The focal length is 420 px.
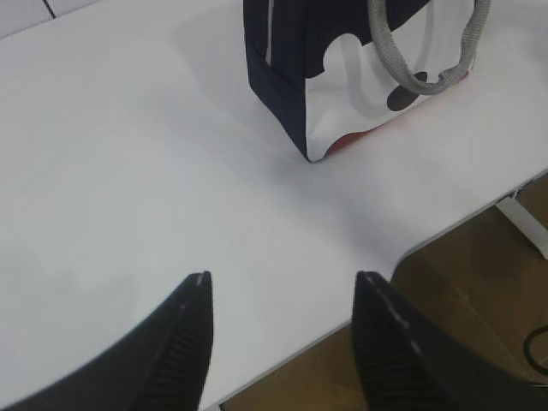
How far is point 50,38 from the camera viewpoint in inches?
24.13

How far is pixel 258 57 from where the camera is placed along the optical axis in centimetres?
42.1

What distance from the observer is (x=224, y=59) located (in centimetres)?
56.0

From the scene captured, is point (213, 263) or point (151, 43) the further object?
point (151, 43)

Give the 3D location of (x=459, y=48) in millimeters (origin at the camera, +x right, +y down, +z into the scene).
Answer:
(190, -147, 436)

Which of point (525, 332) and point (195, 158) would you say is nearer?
point (195, 158)

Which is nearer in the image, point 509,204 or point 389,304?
point 389,304

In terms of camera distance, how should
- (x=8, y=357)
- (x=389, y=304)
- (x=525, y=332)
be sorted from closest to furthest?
(x=389, y=304), (x=8, y=357), (x=525, y=332)

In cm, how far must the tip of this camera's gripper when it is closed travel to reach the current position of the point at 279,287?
27.2

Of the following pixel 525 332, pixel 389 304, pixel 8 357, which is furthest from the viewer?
pixel 525 332

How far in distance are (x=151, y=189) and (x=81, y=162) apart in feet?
0.318

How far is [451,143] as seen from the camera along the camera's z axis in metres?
0.459

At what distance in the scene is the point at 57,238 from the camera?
432mm

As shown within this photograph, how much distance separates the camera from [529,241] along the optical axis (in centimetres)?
107.8

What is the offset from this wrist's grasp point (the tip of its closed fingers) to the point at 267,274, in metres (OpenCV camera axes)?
(-0.009, 0.042, 0.274)

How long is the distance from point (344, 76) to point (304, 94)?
0.128 feet

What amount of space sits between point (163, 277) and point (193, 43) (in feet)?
1.114

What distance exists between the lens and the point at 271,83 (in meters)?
0.431

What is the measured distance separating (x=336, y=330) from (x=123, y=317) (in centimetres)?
19.0

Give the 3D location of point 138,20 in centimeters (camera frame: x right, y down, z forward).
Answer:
(-19.8, -25.1, 62.0)

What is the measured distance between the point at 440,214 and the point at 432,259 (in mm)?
715

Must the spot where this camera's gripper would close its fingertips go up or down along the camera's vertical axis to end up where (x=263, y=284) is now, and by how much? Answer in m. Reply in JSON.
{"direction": "down", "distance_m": 0.051}

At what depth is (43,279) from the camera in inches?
16.07

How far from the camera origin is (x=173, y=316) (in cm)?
9.9

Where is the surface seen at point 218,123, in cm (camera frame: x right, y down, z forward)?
(-6.6, -8.1, 50.0)

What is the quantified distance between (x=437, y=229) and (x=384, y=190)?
0.207 feet

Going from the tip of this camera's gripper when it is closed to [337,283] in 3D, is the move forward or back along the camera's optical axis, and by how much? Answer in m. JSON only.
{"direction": "forward", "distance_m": 0.265}
